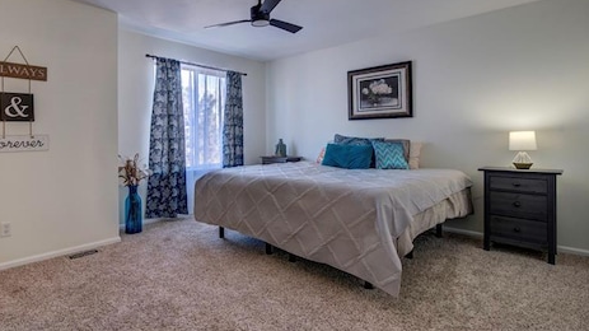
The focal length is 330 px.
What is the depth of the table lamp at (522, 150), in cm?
311.7
